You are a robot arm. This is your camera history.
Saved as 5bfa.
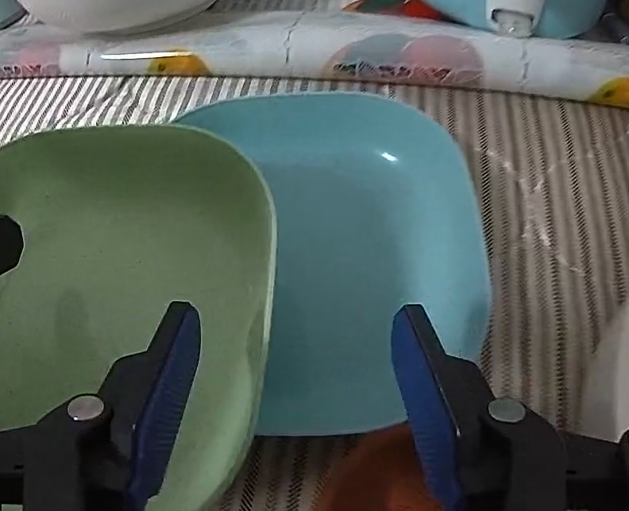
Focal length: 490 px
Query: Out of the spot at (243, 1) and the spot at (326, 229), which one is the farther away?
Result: the spot at (243, 1)
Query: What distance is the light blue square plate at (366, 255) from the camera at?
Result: 8 inches
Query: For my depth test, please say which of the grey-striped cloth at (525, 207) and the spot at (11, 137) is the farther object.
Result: the spot at (11, 137)
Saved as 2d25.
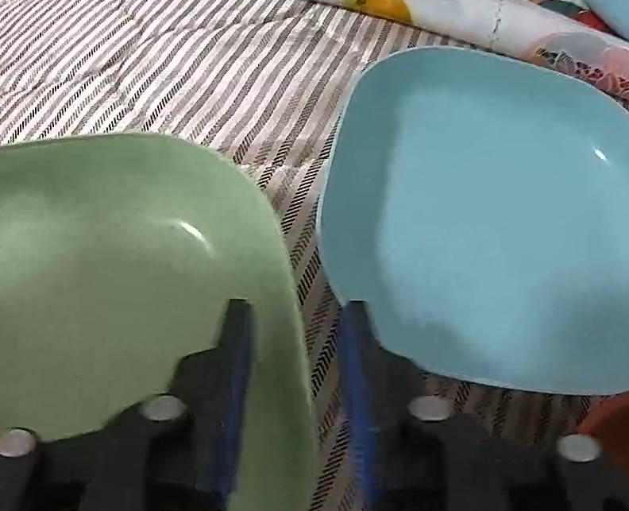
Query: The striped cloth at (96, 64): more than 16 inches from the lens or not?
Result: no
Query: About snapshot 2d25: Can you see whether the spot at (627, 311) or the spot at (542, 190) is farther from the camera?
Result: the spot at (542, 190)
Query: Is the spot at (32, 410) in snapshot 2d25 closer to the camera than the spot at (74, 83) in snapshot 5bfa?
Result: yes
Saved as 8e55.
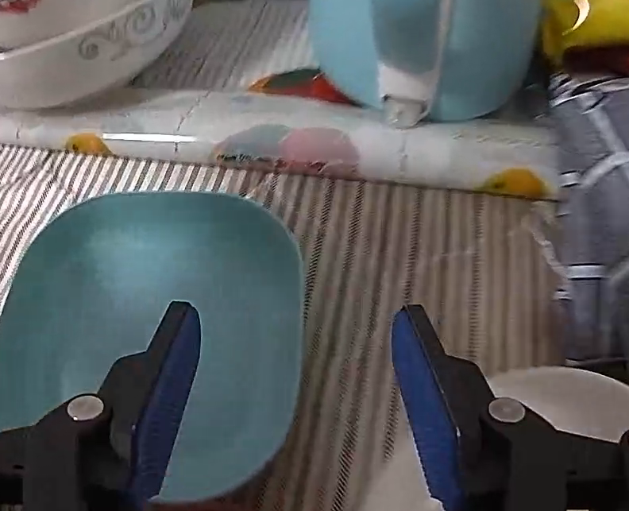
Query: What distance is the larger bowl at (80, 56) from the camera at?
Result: 9 inches
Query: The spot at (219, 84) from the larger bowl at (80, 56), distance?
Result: 4 inches
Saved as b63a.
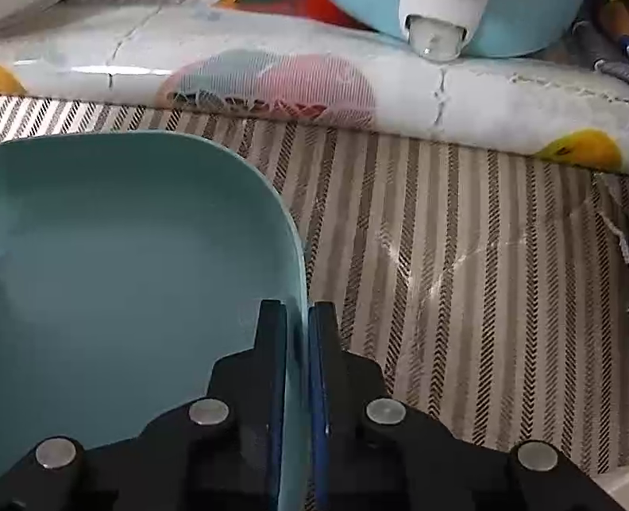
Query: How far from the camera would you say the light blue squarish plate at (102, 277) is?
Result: 6 inches
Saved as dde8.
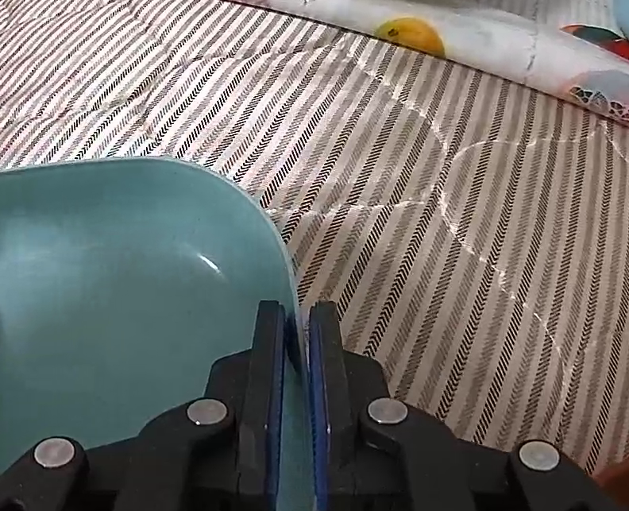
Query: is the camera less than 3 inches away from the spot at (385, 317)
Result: no
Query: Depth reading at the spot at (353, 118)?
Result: 9 inches
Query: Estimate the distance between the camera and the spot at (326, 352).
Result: 4 inches
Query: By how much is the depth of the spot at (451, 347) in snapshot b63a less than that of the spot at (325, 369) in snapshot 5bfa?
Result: 1 inch
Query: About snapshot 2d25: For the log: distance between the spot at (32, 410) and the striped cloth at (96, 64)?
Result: 7 inches
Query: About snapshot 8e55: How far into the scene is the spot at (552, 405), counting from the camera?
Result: 6 inches
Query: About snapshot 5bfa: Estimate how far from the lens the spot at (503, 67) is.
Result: 9 inches
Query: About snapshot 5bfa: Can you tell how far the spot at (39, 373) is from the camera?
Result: 6 inches
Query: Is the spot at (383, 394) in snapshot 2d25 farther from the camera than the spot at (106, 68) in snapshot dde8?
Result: no
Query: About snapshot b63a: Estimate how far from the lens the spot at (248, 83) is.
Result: 6 inches
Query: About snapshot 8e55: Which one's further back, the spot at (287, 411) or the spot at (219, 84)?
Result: the spot at (219, 84)
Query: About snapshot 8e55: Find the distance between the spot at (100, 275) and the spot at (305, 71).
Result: 7 inches
